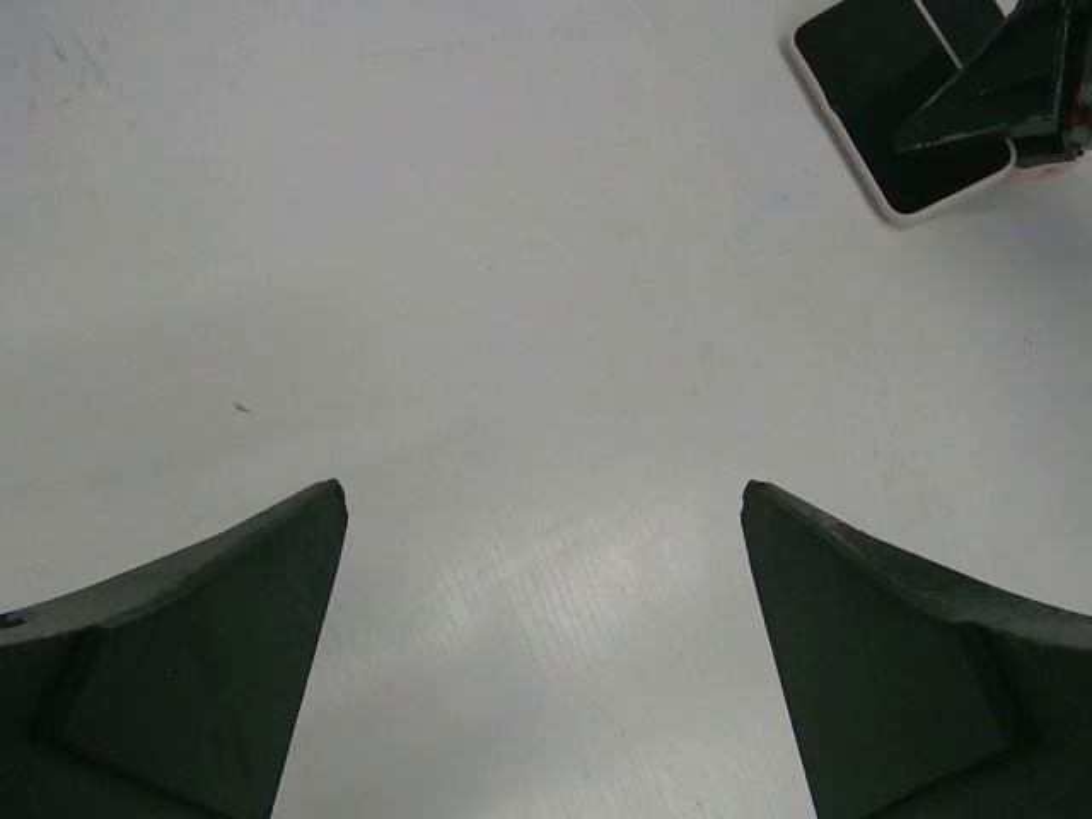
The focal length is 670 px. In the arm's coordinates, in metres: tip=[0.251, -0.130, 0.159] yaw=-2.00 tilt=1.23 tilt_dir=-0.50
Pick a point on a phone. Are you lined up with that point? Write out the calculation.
Phone: at (874, 58)
Going straight down, the gripper lands at: (471, 574)
Offset right in the picture ≈ 0.246 m
Offset up in the picture ≈ 0.333 m
Picture right, in the arm's axes = (cos(yaw), sin(yaw)) = (cos(-2.00), sin(-2.00)) = (-0.416, -0.909)
Picture up, in the arm's axes = (-sin(yaw), cos(yaw)) = (0.909, -0.416)
Move = offset right × picture right + offset up × picture up = 0.246 × (-0.416, -0.909) + 0.333 × (0.909, -0.416) = (0.200, -0.362) m
Goal = tip + move = (0.251, -0.130) + (0.200, -0.362) = (0.451, -0.492) m
Distance to move = √(0.200² + (-0.362)²) = 0.414 m
Lined up (within 0.02 m)? 0.414 ≥ 0.02, so no
